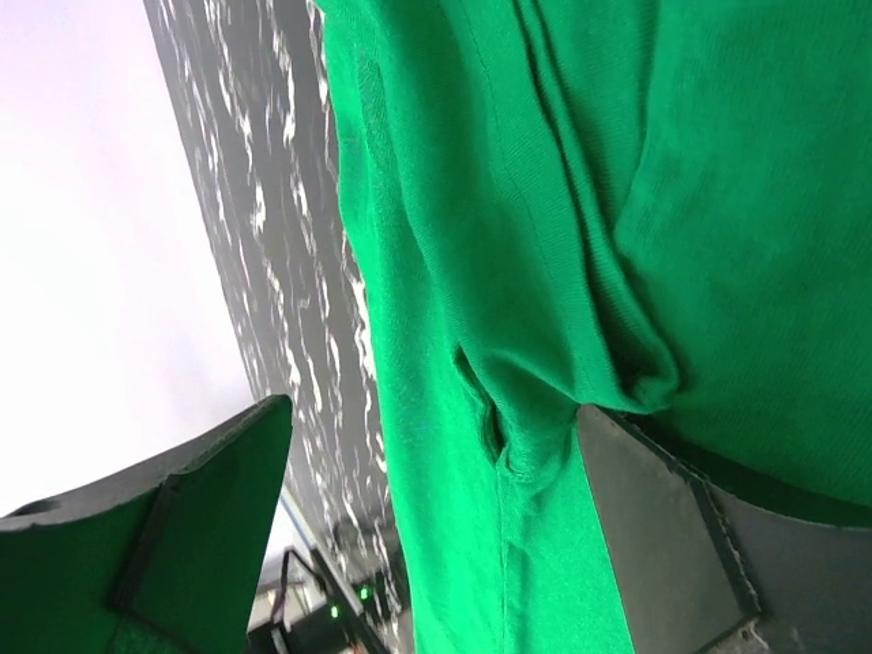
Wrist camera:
[request] Right or left: which way to slide the gripper toward the green cloth at (606, 200)?
[reply] right
